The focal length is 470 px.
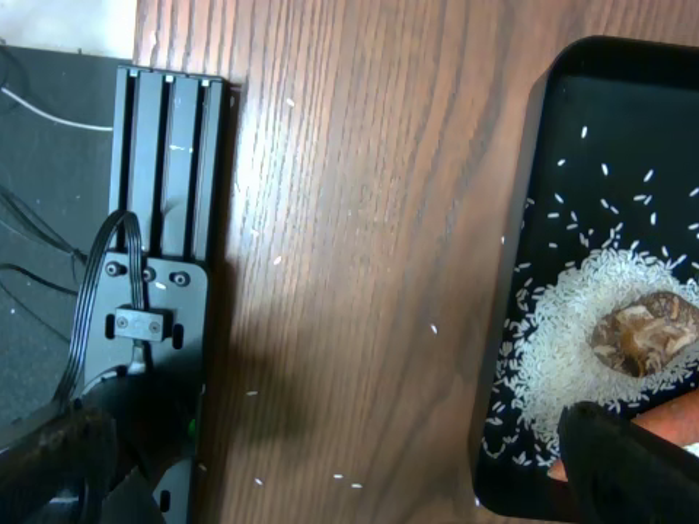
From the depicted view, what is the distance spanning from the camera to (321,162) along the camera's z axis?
0.28m

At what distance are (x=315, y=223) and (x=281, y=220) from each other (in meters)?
0.02

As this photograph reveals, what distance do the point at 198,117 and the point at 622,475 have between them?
0.25 m

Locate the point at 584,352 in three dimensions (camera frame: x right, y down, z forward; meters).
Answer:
(0.149, 0.058, 0.302)

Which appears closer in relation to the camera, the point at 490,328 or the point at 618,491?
the point at 618,491

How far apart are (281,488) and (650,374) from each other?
0.24 m

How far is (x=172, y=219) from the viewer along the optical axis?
10.62 inches

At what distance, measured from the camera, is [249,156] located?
28.3 centimetres

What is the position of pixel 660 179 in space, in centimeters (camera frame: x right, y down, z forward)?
(18.5, -4.9, 28.3)

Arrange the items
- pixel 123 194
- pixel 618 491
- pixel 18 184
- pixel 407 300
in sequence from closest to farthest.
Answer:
pixel 618 491
pixel 123 194
pixel 407 300
pixel 18 184

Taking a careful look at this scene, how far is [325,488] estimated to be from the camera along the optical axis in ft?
1.06

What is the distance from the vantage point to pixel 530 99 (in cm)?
27.4

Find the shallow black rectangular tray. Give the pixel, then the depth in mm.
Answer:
(538, 219), 288 mm

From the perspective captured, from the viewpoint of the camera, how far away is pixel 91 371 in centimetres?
26.2

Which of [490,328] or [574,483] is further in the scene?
[490,328]

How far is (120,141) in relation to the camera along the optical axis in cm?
26.1

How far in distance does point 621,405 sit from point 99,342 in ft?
1.07

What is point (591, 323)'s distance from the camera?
0.979 feet
